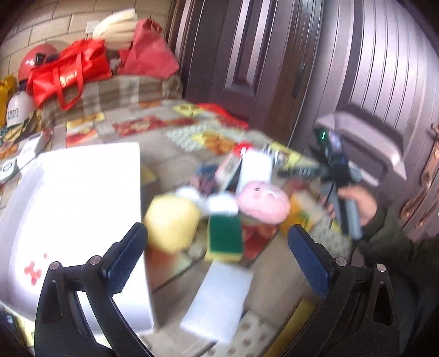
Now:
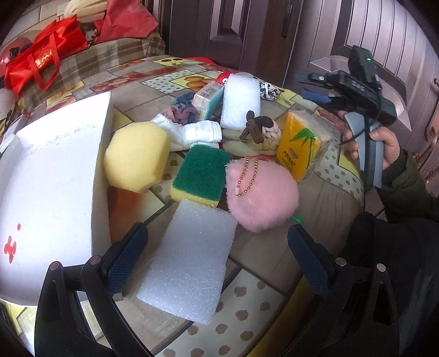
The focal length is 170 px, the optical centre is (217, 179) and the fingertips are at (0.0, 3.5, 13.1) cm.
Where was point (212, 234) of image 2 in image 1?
[235, 283]
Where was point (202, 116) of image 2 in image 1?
[222, 187]
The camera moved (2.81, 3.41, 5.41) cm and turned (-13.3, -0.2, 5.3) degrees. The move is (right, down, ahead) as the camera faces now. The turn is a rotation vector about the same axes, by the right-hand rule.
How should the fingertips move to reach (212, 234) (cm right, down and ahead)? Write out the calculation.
In image 1: (235, 283)
Lens distortion: too large to triangulate
Depth ≈ 11.9 cm
Right of the camera ≈ -0.3 cm
Down from the camera ≈ 4.0 cm
From the fingertips = (right, down, depth) - fingertips = (-0.3, 4.0, 11.9) - (0.0, 3.5, 13.1) = (-0.3, 0.5, -1.2) cm
Would the fingertips close on that exact spot? yes
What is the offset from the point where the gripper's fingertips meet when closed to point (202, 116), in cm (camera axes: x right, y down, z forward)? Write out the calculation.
In image 1: (222, 187)
Lens distortion: too large to triangulate
Depth ≈ 21.4 cm
Right of the camera ≈ -2.0 cm
Down from the camera ≈ -8.5 cm
From the fingertips = (right, down, depth) - fingertips = (-2.0, -8.5, 21.4) - (0.0, 3.5, 13.1) = (-2.0, -12.0, 8.3) cm
Would the fingertips close on that exact spot? no
